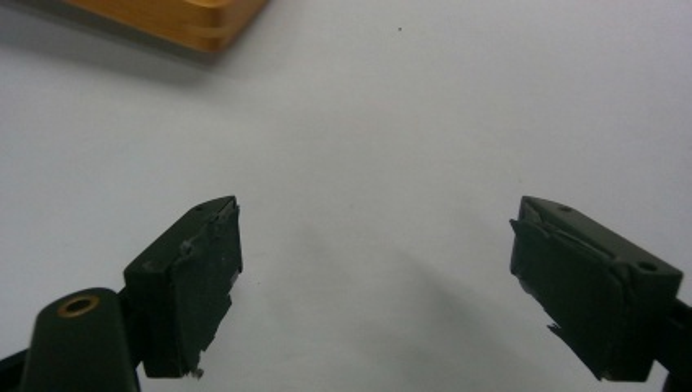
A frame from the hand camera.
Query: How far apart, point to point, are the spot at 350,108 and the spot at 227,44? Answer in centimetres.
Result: approximately 7.2 centimetres
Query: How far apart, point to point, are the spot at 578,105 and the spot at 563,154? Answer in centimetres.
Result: approximately 3.9 centimetres
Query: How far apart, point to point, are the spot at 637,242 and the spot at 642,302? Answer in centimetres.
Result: approximately 10.6 centimetres
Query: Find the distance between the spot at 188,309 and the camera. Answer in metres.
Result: approximately 0.066 metres
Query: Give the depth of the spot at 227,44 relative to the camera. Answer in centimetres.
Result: approximately 17.6 centimetres
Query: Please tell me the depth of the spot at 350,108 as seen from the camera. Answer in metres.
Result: approximately 0.162 metres
